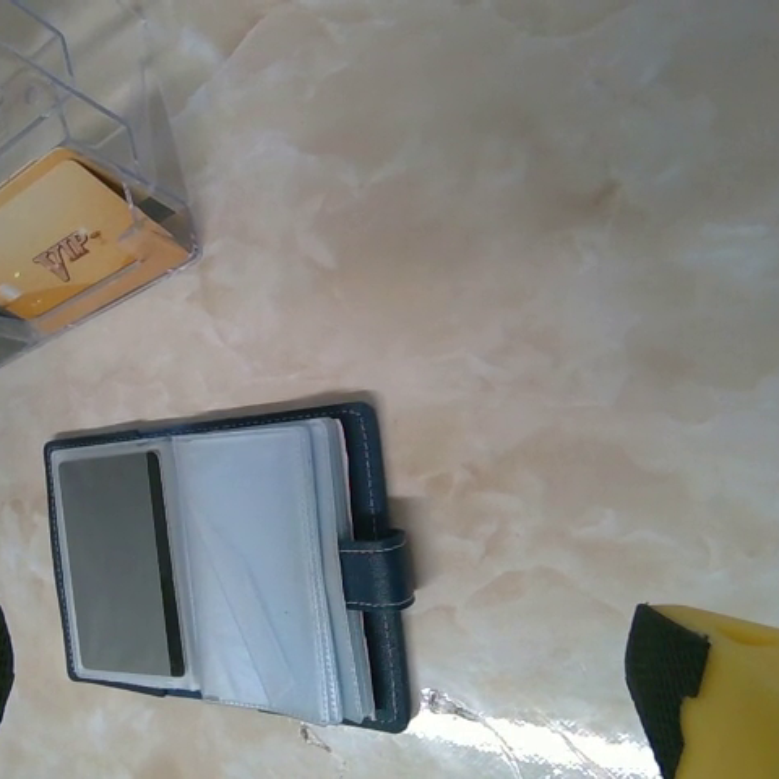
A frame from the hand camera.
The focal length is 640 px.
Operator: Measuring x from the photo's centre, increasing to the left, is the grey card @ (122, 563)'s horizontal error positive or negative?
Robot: positive
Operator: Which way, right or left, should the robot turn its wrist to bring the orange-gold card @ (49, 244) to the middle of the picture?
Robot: left
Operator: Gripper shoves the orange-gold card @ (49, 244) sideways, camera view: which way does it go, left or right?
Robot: left
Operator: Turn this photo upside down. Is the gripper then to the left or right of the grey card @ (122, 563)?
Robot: left
